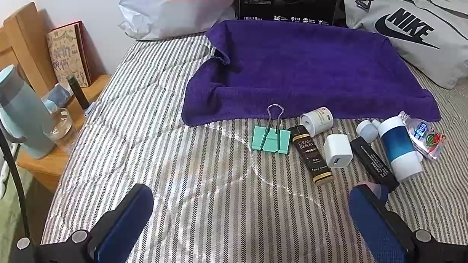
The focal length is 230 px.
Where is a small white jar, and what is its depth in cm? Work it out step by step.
Pixel: (317, 121)
Endpoints: (304, 127), (332, 115)
Size in the image = √((332 − 304)² + (127 − 115)²) = 30 px
True size ≈ 3.6 cm
Depth = focal length × true size / size in the image = 230 × 3.6 / 30 = 27.6 cm
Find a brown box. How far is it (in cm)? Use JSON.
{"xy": [312, 155], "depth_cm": 25.0}
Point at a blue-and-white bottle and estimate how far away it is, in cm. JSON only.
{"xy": [400, 147], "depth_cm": 22.5}
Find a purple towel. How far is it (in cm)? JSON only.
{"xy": [304, 68], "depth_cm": 36.8}
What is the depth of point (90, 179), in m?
0.226
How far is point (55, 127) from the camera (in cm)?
40.8
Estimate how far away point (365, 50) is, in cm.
41.6
